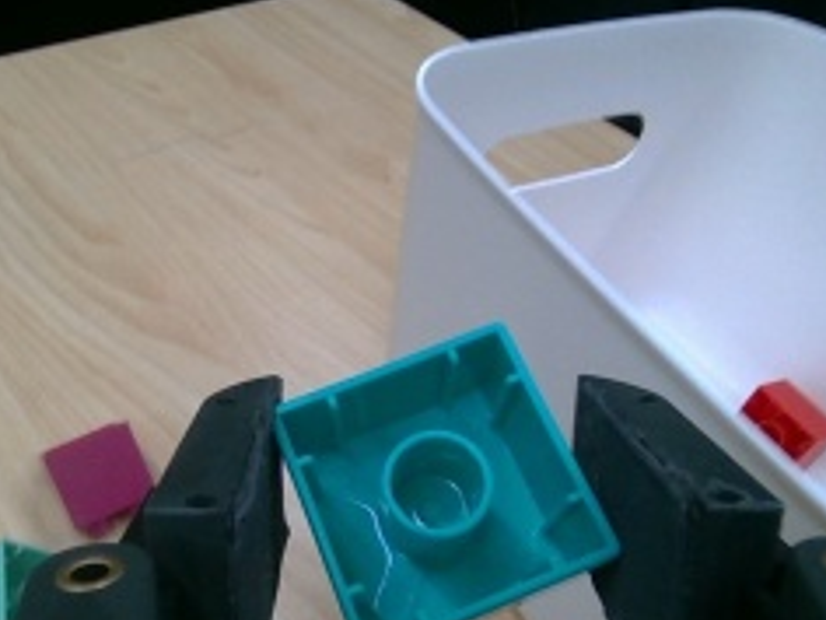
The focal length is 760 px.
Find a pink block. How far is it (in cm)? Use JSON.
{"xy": [96, 464], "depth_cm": 26.4}
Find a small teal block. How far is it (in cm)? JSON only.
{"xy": [442, 488], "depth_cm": 9.7}
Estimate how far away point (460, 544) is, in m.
0.09
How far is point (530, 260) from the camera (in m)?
0.19
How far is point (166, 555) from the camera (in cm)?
7.2
